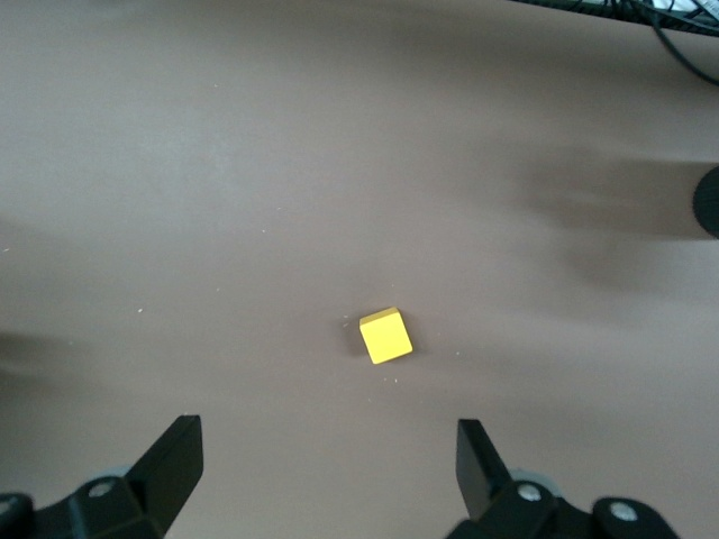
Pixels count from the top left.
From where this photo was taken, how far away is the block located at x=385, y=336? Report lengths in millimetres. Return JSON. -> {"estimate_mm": 507}
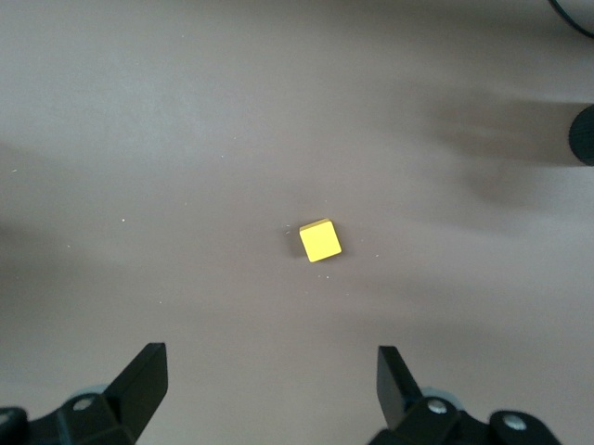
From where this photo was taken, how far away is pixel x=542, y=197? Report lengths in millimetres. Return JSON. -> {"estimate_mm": 564}
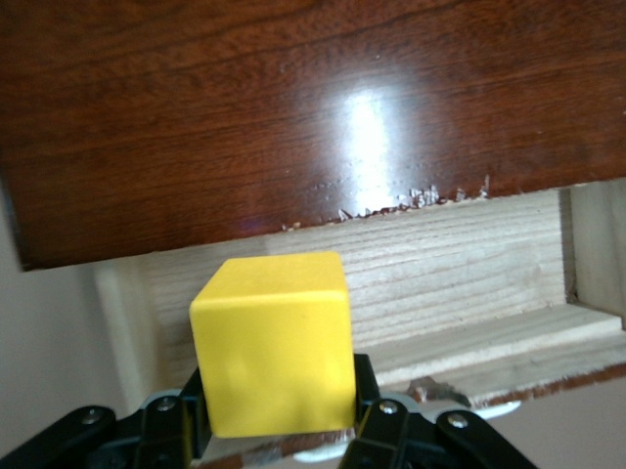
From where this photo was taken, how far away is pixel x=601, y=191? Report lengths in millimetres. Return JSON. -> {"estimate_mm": 258}
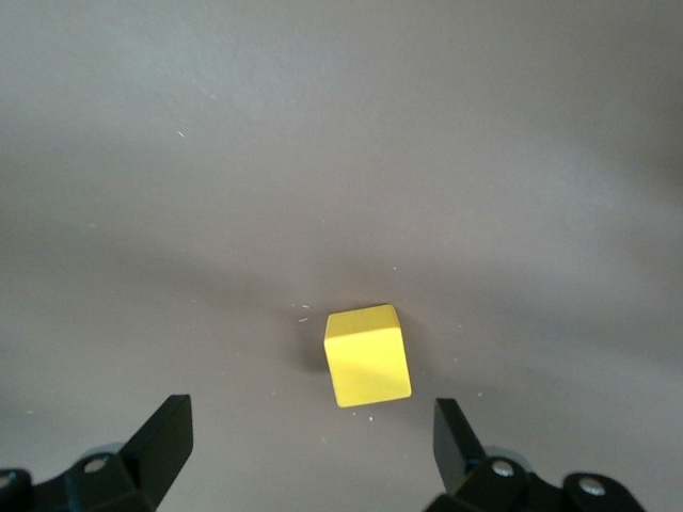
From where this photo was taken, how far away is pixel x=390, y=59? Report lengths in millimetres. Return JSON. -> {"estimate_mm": 271}
